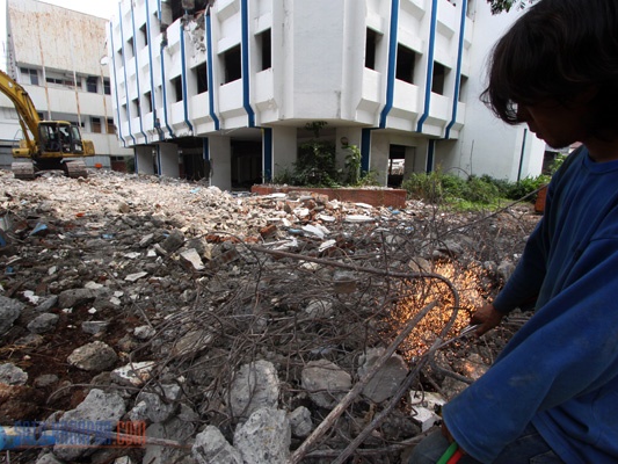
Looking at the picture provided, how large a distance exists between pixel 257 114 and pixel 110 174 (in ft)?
36.9

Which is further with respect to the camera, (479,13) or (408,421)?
(479,13)

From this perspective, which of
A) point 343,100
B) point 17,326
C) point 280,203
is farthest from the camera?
point 343,100

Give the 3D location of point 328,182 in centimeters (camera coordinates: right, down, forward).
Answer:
(54, -135, 900)

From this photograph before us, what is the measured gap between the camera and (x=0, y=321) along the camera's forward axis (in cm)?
215

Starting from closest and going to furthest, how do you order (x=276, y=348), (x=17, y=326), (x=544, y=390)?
(x=544, y=390), (x=276, y=348), (x=17, y=326)

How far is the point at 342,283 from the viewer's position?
1543 mm

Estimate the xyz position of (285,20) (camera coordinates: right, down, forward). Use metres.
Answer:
(-0.62, -5.65, 8.75)

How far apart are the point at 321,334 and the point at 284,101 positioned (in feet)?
27.7

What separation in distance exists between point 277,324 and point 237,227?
3062mm

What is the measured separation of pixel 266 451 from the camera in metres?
1.07

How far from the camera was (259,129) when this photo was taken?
11109 millimetres

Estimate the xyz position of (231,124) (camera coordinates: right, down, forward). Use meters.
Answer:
(-2.65, -3.66, 11.15)

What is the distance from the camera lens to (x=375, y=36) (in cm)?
950

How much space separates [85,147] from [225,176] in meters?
6.41

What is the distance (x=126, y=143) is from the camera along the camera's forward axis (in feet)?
67.5

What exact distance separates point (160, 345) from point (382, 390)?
54.2 inches

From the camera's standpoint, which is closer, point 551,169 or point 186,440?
point 186,440

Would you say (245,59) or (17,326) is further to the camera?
(245,59)

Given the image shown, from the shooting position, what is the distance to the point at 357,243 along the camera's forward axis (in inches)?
145

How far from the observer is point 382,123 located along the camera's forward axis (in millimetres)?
9840

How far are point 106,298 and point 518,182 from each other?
517 inches

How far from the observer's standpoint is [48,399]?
163 cm
